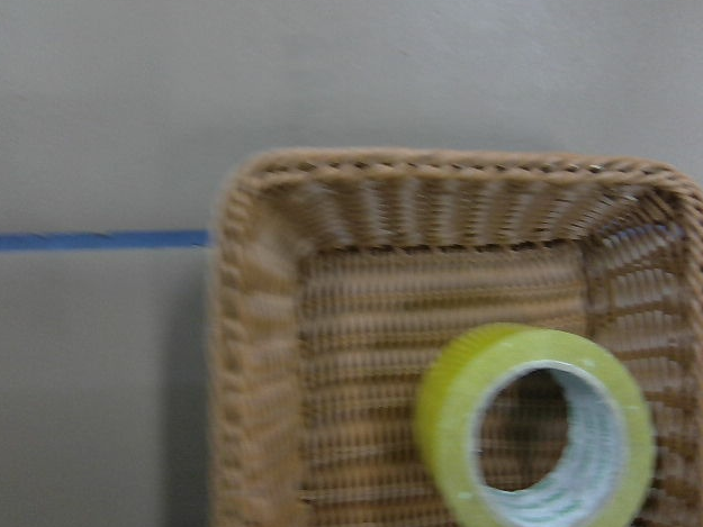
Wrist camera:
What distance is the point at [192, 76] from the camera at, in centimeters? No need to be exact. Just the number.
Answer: 30
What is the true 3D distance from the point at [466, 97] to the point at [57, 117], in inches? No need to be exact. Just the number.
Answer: 9
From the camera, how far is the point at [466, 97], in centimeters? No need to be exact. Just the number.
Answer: 32
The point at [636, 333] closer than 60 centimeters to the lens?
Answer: Yes.
